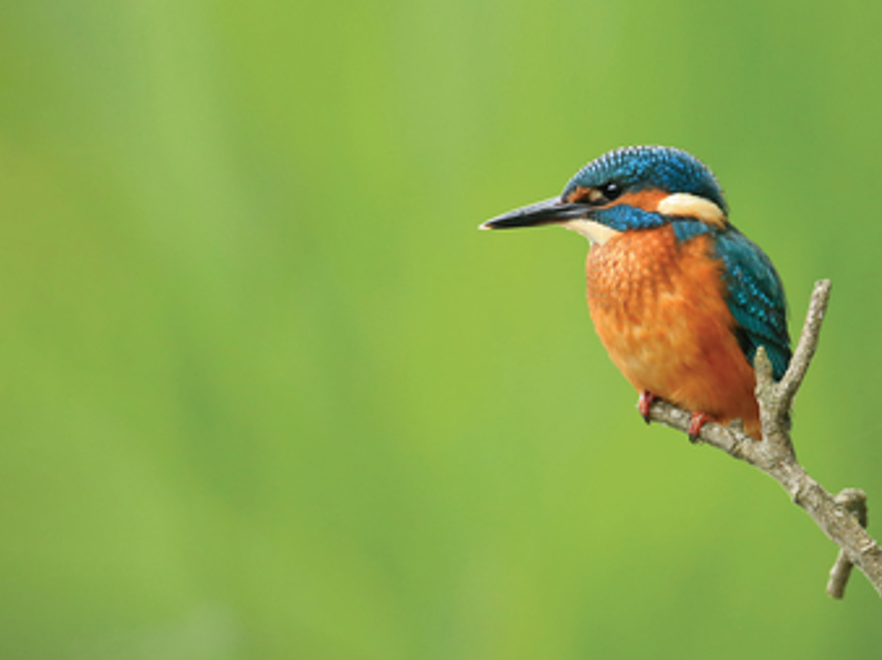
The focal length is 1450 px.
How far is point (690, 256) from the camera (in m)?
0.464
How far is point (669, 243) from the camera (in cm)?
46.6
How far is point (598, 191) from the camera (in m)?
0.471
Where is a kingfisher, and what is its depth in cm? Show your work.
Pixel: (671, 283)
Edges: (596, 160), (760, 436)
Size in the image = sqrt((760 - 596)^2 + (436 - 160)^2) = 321 px
True size ≈ 10.4 cm
Distance from the camera = focal length * true size / size in the image = 1450 * 10.4 / 321 = 47.0 cm
